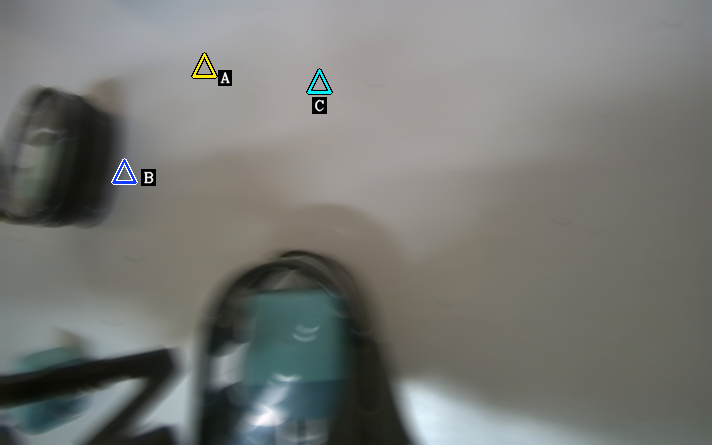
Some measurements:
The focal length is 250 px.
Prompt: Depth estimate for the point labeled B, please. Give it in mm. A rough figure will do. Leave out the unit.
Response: 208

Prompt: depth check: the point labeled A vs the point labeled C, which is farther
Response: point labeled A

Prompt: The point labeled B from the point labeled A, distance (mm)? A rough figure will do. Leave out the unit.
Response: 110

